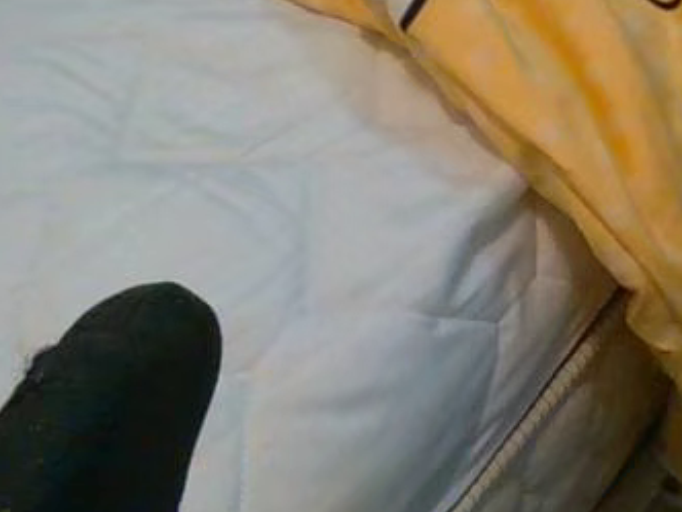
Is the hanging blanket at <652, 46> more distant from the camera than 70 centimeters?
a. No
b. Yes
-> a
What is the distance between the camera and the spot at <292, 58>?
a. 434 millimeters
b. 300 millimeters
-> a
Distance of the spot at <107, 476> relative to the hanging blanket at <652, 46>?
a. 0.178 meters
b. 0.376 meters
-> b
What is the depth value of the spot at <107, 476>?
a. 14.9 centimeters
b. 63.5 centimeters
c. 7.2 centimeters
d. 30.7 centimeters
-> c
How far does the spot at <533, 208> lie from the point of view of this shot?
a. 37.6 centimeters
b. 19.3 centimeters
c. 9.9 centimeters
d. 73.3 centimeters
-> a
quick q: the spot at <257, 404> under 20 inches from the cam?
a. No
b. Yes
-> b
